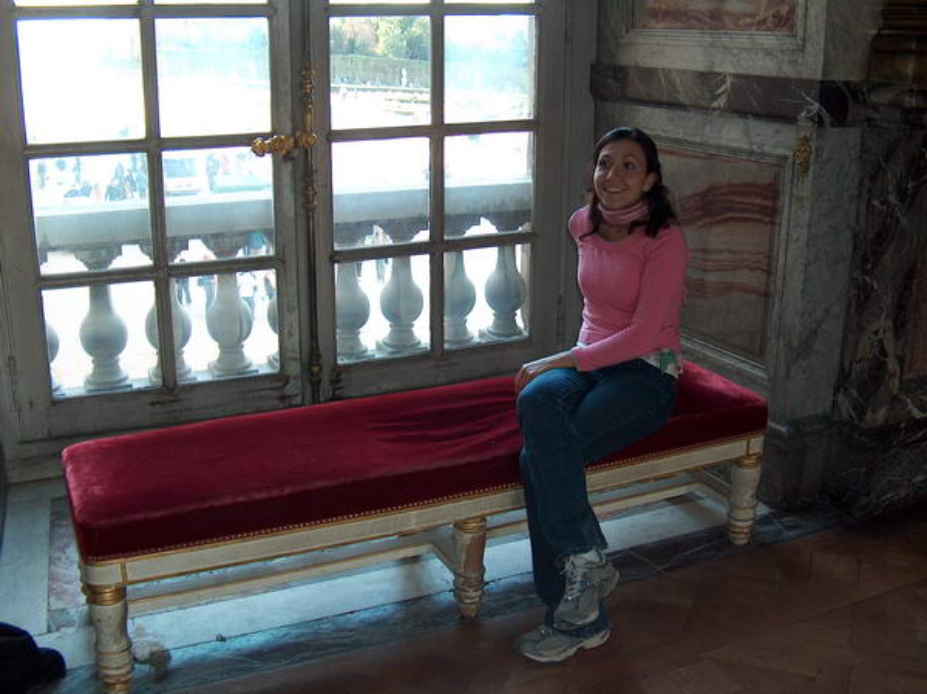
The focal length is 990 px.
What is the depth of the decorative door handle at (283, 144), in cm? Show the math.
Edge pixels: (250, 149), (316, 140)
Real size ≈ 24.7 cm
Size in pixels = sqrt((316 - 250)^2 + (149 - 140)^2) = 67 px
Distance = focal length * real size / size in pixels = 990 * 24.7 / 67 = 365.0 cm
